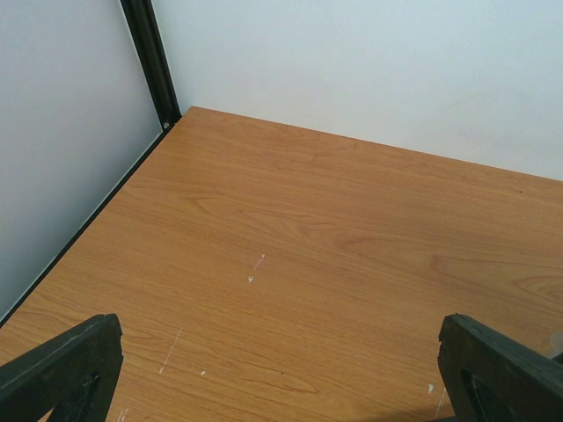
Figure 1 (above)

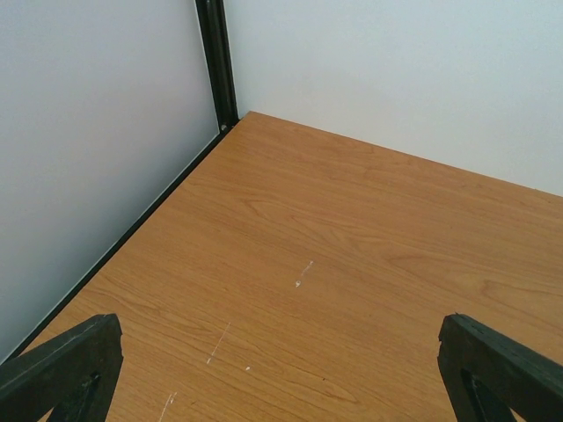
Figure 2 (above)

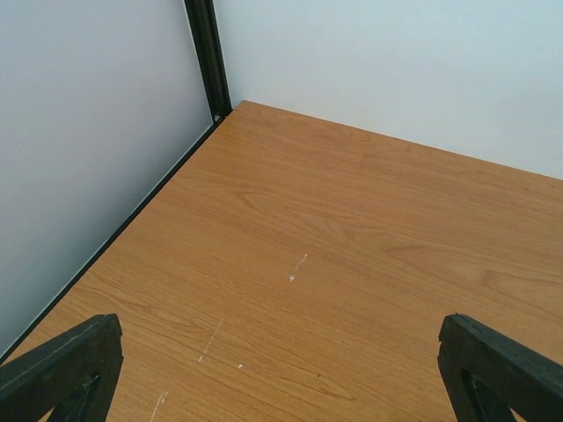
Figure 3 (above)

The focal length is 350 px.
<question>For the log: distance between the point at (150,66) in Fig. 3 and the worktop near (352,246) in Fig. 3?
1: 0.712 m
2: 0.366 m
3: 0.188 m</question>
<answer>2</answer>
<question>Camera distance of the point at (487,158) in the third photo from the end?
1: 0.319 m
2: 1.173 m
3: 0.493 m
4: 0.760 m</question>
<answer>3</answer>
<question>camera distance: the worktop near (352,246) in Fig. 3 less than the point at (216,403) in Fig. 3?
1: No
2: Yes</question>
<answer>1</answer>
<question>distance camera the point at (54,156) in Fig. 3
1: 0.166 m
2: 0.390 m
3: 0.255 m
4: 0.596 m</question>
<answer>2</answer>
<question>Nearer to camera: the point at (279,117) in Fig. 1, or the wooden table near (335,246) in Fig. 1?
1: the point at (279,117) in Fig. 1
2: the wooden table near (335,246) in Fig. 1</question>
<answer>2</answer>
